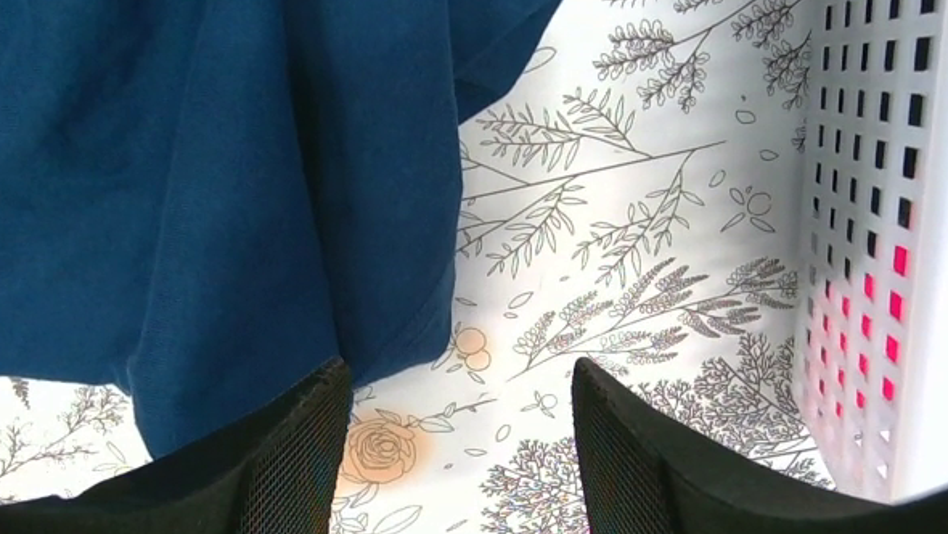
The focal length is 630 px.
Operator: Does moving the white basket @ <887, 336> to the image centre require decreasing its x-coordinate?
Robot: Yes
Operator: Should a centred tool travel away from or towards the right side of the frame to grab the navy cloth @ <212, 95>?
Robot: Away from
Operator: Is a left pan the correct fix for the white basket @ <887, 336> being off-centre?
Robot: No
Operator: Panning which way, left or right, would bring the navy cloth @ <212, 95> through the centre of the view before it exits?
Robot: Left
